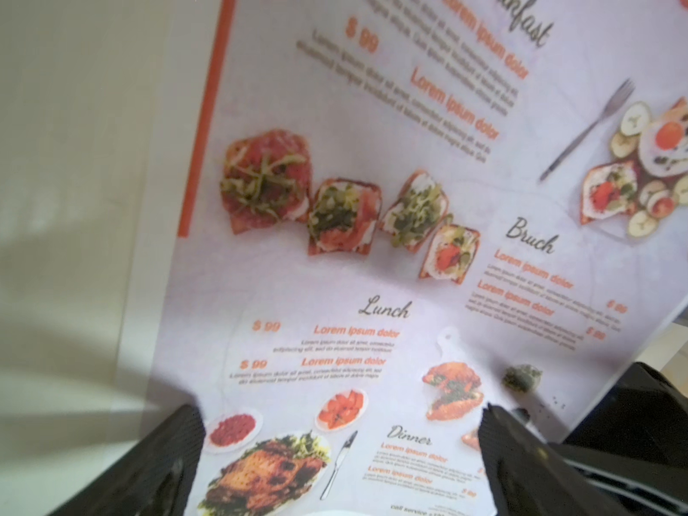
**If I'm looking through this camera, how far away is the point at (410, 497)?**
0.166 meters

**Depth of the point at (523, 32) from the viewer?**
0.083 meters

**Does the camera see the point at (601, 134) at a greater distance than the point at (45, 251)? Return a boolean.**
true

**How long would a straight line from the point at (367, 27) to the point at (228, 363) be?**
0.096 meters

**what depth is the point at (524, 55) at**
0.086 meters

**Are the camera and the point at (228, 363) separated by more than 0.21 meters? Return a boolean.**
false

